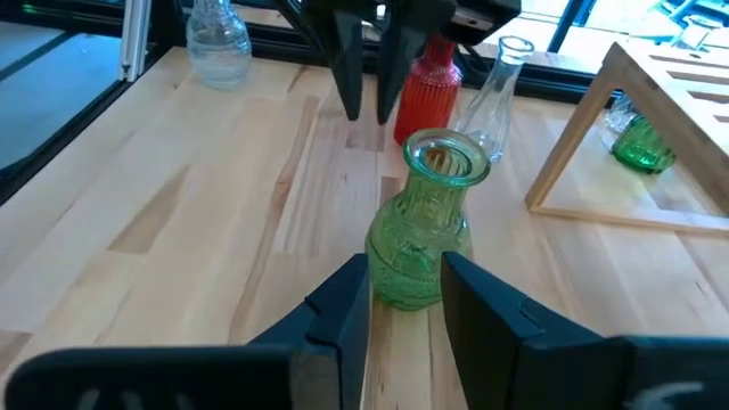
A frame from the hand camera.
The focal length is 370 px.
The spot at pixel (568, 228) or the spot at pixel (621, 147): which one is farther away from the camera?
(A) the spot at pixel (621, 147) (B) the spot at pixel (568, 228)
A
Quick one: depth of the spot at pixel (674, 286)?
(A) 27.0 inches (B) 13.1 inches
B
Which one is closer up, the spot at pixel (682, 314) or the spot at pixel (96, 318)?
(A) the spot at pixel (682, 314) (B) the spot at pixel (96, 318)
B
